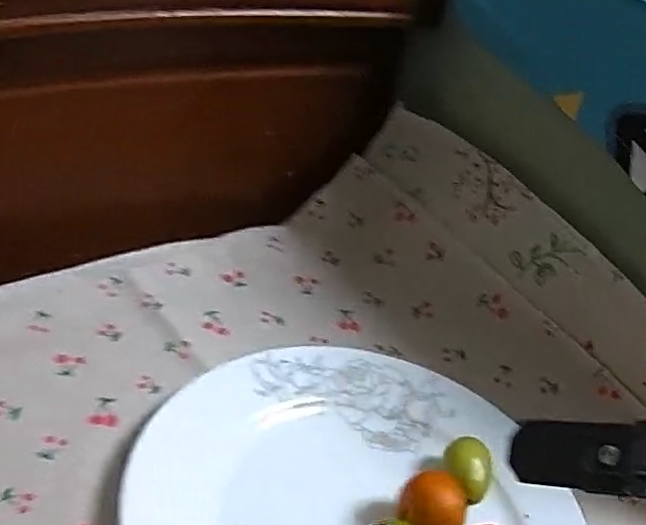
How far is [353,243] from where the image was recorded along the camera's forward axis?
461mm

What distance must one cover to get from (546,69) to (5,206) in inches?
11.86

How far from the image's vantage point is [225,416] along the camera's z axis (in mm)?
318

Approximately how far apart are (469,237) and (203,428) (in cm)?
19.6

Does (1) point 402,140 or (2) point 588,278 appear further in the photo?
(1) point 402,140

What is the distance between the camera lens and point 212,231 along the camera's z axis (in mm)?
461

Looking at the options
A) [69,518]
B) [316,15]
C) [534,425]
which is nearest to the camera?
[534,425]

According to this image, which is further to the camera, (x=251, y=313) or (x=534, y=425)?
(x=251, y=313)

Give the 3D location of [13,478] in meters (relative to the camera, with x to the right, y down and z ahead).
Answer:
(-0.125, 0.087, 0.273)

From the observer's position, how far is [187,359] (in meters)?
0.357

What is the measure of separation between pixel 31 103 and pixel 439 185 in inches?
9.24

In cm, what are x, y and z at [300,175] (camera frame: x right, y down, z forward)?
(-1.4, -5.6, 47.6)

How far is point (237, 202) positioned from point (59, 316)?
0.144 metres

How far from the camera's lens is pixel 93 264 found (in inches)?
15.52

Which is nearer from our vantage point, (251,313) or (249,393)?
(249,393)

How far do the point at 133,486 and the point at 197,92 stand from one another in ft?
0.735

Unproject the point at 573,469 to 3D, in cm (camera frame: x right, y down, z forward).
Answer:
(7.2, 5.5, 19.4)

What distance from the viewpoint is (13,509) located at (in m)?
0.261

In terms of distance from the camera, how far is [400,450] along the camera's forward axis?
0.335 metres

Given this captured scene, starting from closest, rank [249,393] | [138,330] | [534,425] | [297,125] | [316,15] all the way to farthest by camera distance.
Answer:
[534,425] → [249,393] → [138,330] → [316,15] → [297,125]

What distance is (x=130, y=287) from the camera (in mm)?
388

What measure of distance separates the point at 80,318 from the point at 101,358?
3.1 centimetres

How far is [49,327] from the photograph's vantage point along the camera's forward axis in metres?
0.350
